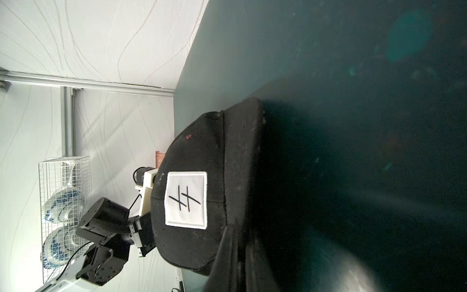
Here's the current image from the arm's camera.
the white label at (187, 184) forward distance from tips along the gripper's pointing direction	50 millimeters
side offset from the jaws to the white label	46 millimeters to the left
